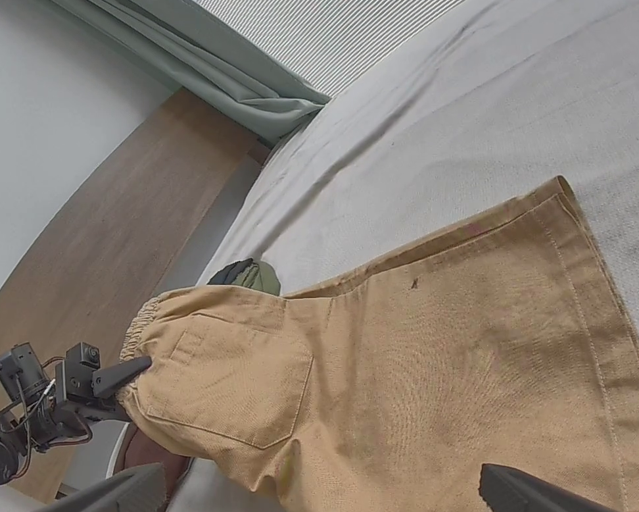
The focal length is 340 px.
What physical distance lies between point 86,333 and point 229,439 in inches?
31.07

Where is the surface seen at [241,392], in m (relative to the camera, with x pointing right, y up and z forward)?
(-0.071, -0.122, 0.288)

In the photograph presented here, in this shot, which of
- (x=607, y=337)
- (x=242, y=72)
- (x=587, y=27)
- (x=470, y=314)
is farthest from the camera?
(x=242, y=72)

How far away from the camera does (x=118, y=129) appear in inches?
43.56

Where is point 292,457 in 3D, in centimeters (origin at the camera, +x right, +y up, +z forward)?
(-2.1, -15.6, 23.7)

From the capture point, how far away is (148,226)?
1025mm

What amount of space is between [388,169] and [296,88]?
2.994 feet

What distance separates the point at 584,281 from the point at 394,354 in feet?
0.483

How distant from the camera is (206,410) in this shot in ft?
0.890

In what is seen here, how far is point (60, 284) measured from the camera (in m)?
0.807

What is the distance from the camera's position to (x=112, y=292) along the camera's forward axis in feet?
2.913

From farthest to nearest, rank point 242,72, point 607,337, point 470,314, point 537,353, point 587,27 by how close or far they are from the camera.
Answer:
1. point 242,72
2. point 587,27
3. point 470,314
4. point 537,353
5. point 607,337

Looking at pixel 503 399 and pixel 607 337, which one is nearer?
pixel 607 337

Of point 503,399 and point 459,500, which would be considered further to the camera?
point 503,399

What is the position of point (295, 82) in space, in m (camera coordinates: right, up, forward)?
(-0.087, 0.639, 1.200)

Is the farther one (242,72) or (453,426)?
(242,72)

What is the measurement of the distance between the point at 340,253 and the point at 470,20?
0.635 meters

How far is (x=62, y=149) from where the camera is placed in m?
0.962

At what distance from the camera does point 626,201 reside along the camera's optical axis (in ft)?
0.569

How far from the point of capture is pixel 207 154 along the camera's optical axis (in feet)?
4.112

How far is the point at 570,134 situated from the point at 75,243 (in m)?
1.115

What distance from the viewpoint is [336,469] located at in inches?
8.60

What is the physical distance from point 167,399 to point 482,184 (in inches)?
13.90
